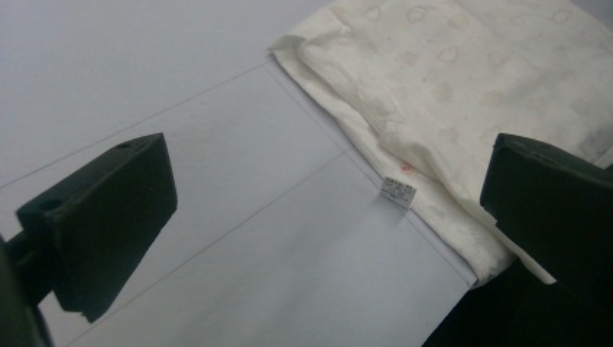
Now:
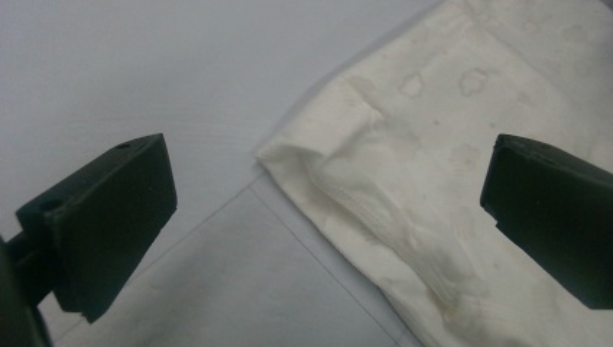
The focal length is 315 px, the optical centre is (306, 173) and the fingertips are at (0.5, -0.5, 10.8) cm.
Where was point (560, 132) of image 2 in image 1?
[477, 46]
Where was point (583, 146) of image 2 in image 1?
[497, 58]
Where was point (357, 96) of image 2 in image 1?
[334, 16]
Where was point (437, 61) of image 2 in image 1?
[392, 0]
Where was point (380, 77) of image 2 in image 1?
[350, 6]
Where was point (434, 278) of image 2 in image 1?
[372, 117]
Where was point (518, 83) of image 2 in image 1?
[449, 15]
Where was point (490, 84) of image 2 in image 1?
[429, 15]
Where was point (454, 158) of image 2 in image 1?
[399, 59]
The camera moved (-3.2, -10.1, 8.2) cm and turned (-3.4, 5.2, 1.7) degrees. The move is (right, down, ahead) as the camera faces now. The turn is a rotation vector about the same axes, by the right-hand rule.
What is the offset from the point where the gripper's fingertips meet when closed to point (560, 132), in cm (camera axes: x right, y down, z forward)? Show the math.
Match in image 1: (477, 46)
Lens distortion: small
With the camera's turn undone = (477, 46) rotated by (3.4, -5.2, -1.7) degrees = (442, 25)
Parallax in x = 442 − 560 = -118 px
Pixels from centre = 442 − 306 = 136 px
Depth = (focal length × move right − pixels from centre × move ahead) ÷ parallax = (315 × (-3.2) − 136 × 8.2) ÷ (-118) = (-1008 − 1115.2) ÷ (-118) = -2123.2 ÷ (-118) = 18.0 cm
Right of the camera ≈ 14.7 cm
Down from the camera ≈ -2.4 cm
From the fingertips = (right, down, depth) − fingertips = (14.7, -2.4, 18.0) − (0.5, -0.5, 10.8) = (14.2, -1.9, 7.2) cm
Between the fingers? no
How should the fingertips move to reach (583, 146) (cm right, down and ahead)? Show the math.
Match in image 1: (497, 58)
Lens distortion: small
With the camera's turn undone = (497, 58) rotated by (3.4, -5.2, -1.7) degrees = (460, 37)
Parallax in x = 460 − 583 = -123 px
Pixels from centre = 460 − 306 = 154 px
Depth = (focal length × move right − pixels from centre × move ahead) ÷ parallax = (315 × (-3.2) − 154 × 8.2) ÷ (-123) = (-1008 − 1262.8) ÷ (-123) = -2270.8 ÷ (-123) = 18.5 cm
Right of the camera ≈ 16.5 cm
Down from the camera ≈ -1.6 cm
From the fingertips = (right, down, depth) − fingertips = (16.5, -1.6, 18.5) − (0.5, -0.5, 10.8) = (16.0, -1.1, 7.7) cm
Between the fingers? no
